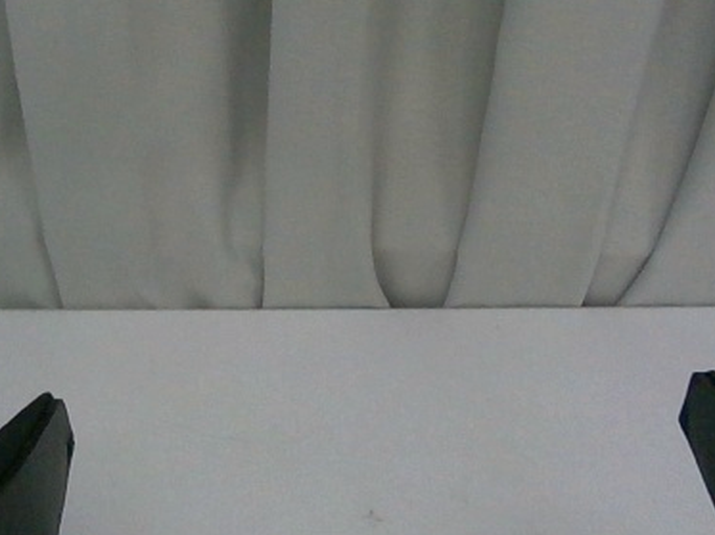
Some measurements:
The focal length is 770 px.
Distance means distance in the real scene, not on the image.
1. Pixel 311,303 to pixel 455,384, how far? Answer in a sentence.
As the crow flies, pixel 311,303 to pixel 455,384 is 11.9 cm.
2. Pixel 301,388 to pixel 480,330, how far? Answer in a sentence.
As the crow flies, pixel 301,388 to pixel 480,330 is 13.8 cm.
3. Pixel 516,41 to pixel 75,177, how far? Answer in a sentence.
As the crow flies, pixel 516,41 to pixel 75,177 is 27.1 cm.
4. 20 cm — is pixel 75,177 closer than that to the camera? (yes/no)
No.
5. Tell me how far into the scene pixel 480,330 sits, measured from the camera. Answer in a sentence.
The range from the camera to pixel 480,330 is 54.9 cm.
